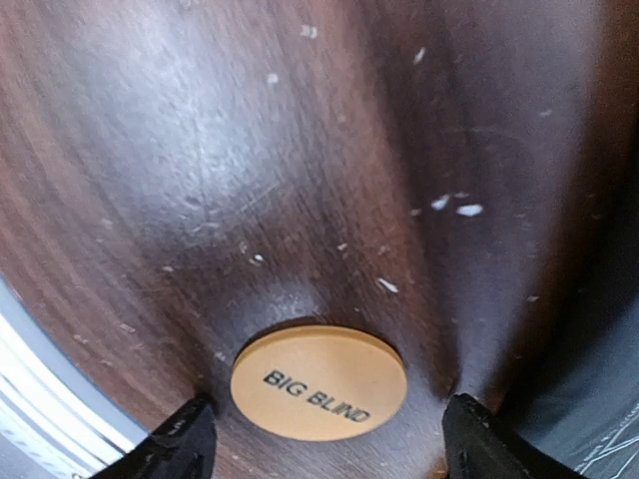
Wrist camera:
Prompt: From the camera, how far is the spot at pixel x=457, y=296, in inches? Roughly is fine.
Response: I'd say 3 inches.

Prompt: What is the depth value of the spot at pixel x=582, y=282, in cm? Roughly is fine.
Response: I'd say 7 centimeters.

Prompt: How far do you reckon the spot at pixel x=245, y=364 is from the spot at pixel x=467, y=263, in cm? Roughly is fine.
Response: Estimated: 6 centimeters.

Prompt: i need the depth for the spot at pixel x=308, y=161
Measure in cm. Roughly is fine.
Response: 6 centimeters or so.

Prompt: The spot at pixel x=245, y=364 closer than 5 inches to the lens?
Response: yep

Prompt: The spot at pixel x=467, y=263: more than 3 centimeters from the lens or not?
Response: yep

